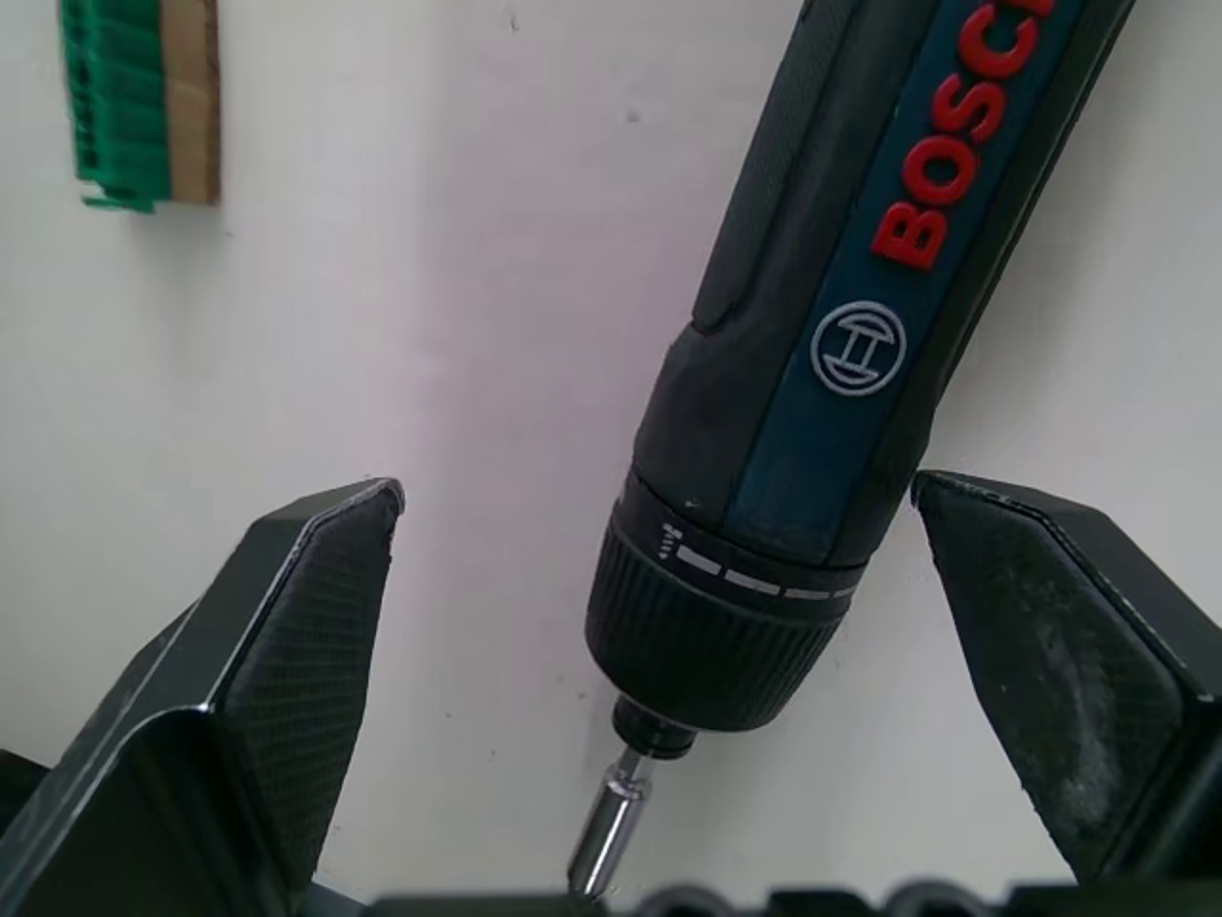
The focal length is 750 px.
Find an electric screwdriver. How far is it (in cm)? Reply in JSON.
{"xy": [919, 119], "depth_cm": 8.6}
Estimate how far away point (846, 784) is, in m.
0.13
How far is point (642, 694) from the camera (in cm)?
11.2
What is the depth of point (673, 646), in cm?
10.7
